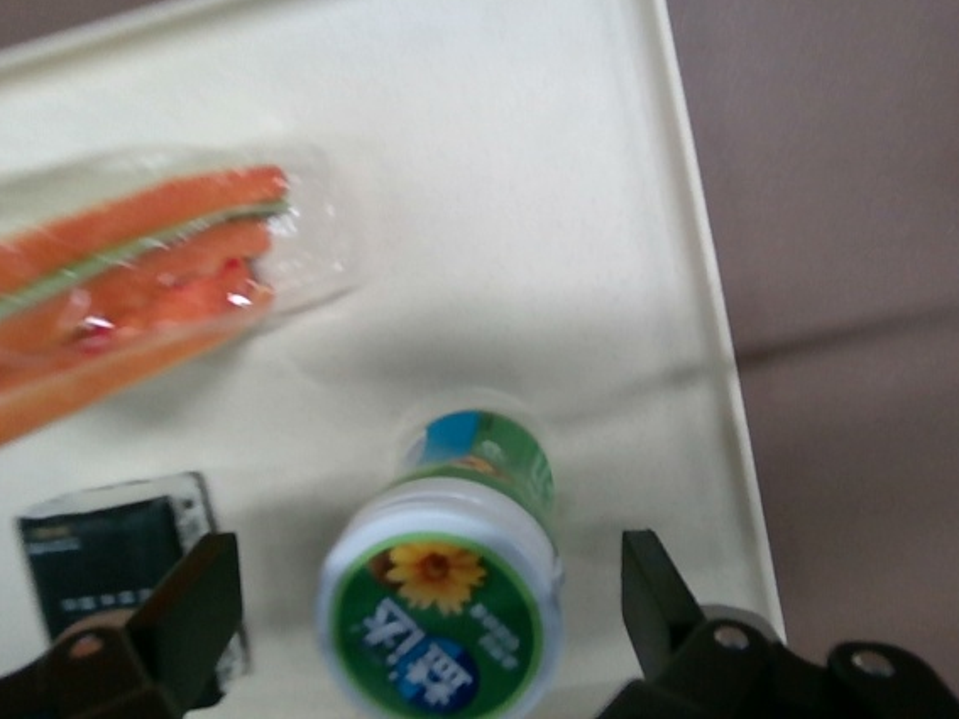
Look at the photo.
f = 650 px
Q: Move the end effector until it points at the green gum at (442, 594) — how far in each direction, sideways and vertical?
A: Right by 0.002 m; down by 0.004 m
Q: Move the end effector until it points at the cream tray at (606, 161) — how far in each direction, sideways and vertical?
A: Right by 0.049 m; up by 0.093 m
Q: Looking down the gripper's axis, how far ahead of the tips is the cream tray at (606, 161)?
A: Approx. 0.056 m
